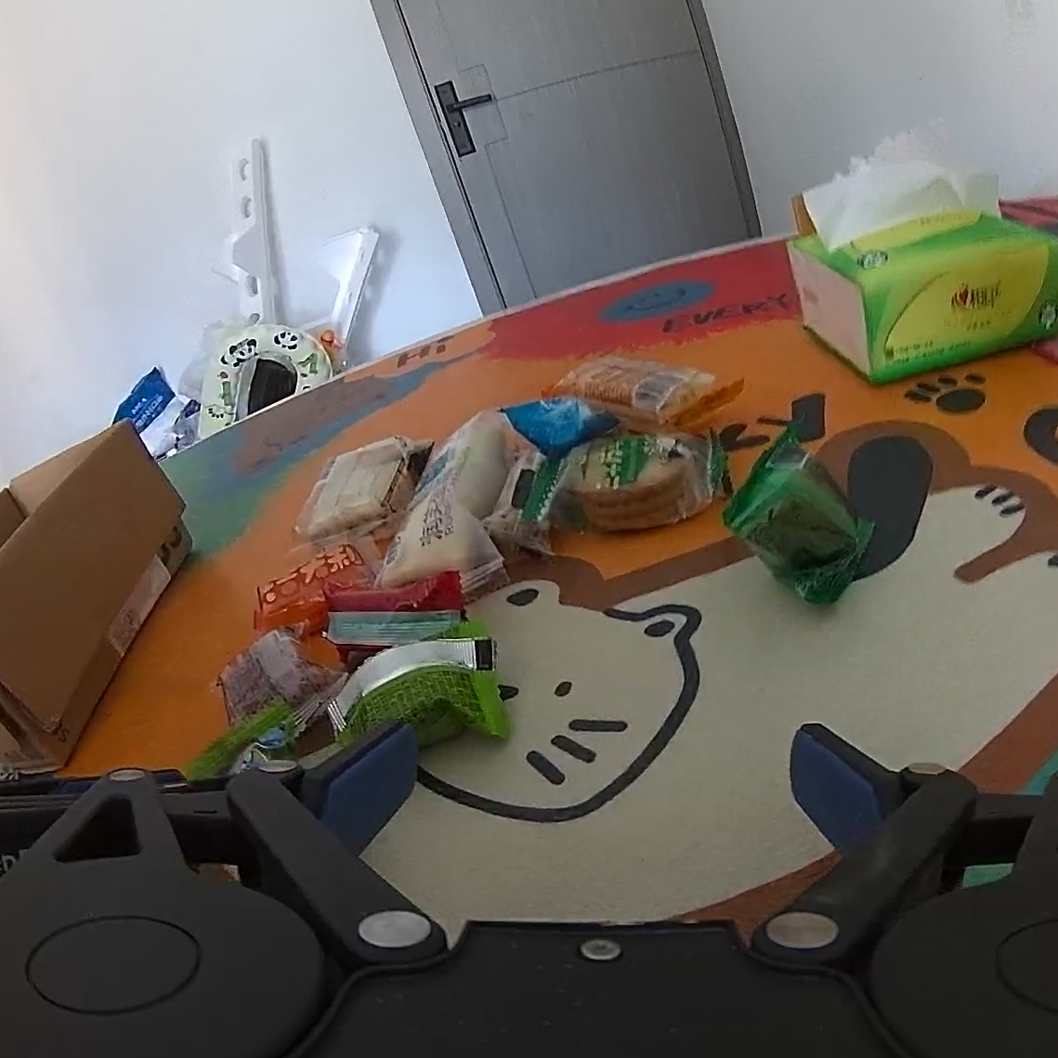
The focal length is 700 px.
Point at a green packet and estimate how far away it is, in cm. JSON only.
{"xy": [790, 511], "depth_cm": 20.3}
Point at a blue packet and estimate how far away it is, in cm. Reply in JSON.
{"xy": [562, 423], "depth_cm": 31.5}
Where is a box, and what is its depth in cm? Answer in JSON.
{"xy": [944, 289], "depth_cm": 28.5}
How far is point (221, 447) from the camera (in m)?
0.59
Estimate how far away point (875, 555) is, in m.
0.23
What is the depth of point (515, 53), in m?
1.50
